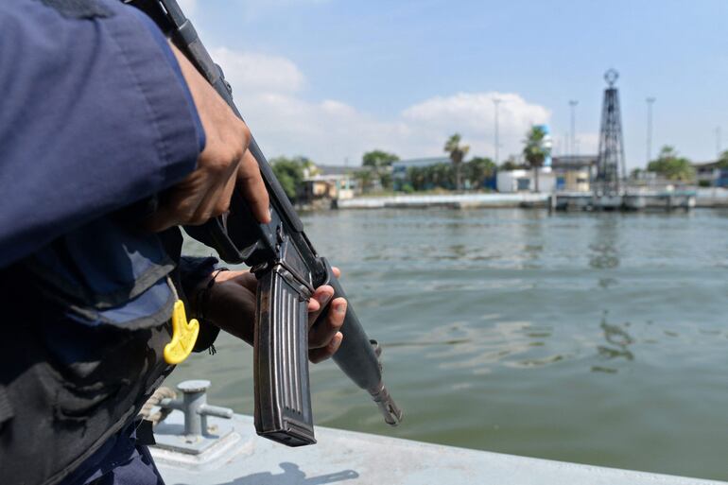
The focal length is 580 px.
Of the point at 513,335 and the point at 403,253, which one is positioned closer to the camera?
the point at 513,335

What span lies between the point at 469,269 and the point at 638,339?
6.14m

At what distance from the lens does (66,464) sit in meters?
0.94

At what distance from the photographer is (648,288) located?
10.1 m

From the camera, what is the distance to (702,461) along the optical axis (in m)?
3.84

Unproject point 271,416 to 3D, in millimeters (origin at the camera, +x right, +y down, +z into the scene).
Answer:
(-195, 368, 1219)

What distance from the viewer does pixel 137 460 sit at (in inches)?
51.4

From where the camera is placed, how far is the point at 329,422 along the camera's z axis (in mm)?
4570

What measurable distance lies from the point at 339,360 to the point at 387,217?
38.8 m

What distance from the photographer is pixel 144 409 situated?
96.0 inches

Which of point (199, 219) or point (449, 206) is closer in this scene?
point (199, 219)

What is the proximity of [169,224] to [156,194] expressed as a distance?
79mm

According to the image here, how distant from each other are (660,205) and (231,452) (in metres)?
46.6

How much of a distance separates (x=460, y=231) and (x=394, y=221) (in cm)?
961

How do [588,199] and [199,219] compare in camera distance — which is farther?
[588,199]

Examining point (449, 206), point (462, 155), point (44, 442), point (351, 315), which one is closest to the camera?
point (44, 442)

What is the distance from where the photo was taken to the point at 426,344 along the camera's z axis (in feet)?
21.8

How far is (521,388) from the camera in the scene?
17.0 feet

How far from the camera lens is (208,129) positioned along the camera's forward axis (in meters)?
0.83

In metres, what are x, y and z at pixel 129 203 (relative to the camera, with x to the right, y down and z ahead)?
(-0.30, -0.05, 0.75)

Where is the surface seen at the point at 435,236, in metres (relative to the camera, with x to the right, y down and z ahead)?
(2.88, -0.23, 23.28)

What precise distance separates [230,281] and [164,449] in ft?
3.89

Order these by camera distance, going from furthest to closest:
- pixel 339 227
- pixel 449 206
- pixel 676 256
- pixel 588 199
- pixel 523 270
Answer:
pixel 449 206 → pixel 588 199 → pixel 339 227 → pixel 676 256 → pixel 523 270
